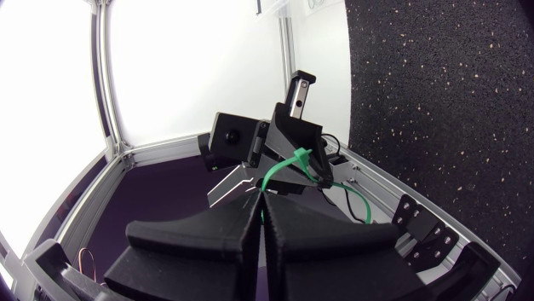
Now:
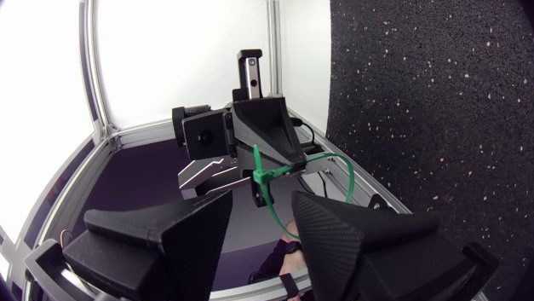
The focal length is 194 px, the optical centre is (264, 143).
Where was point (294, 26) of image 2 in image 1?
[309, 42]
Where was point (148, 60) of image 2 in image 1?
[163, 76]
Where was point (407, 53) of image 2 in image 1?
[424, 61]
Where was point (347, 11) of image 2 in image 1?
[364, 26]
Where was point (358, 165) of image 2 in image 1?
[384, 171]
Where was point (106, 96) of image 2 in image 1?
[118, 112]
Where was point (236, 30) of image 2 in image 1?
[251, 47]
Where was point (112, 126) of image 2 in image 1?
[125, 143]
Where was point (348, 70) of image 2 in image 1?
[369, 81]
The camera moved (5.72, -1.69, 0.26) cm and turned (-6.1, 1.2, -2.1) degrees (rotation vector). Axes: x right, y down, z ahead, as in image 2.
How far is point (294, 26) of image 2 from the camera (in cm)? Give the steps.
Match in image 1: (309, 42)
Lens distortion: too large to triangulate
Depth by eye: about 55.2 cm
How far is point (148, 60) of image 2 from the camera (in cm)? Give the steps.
Match in image 1: (163, 76)
Lens distortion: too large to triangulate
Depth by eye: about 59.6 cm
